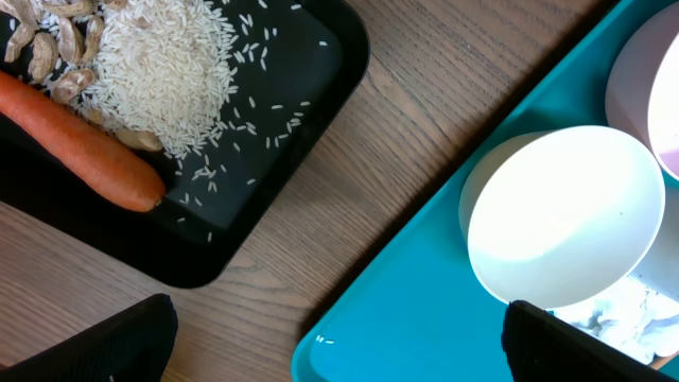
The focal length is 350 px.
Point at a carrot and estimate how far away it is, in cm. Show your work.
Location: (119, 175)
Edge pixels: (62, 162), (88, 125)
Span in the image = sqrt((88 - 62)**2 + (162 - 125)**2) = 45 px
Physical span ~ 2.5 cm
Depth = focal length * physical span / span in the image = 350 * 2.5 / 45 = 19.4 cm
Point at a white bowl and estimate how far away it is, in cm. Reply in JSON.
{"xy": [562, 201], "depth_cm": 24.3}
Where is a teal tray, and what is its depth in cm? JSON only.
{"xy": [408, 328], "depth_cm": 28.1}
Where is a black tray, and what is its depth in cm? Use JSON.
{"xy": [314, 73], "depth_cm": 21.0}
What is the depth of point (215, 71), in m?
0.204
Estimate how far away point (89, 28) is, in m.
0.189
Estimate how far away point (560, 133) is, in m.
0.192
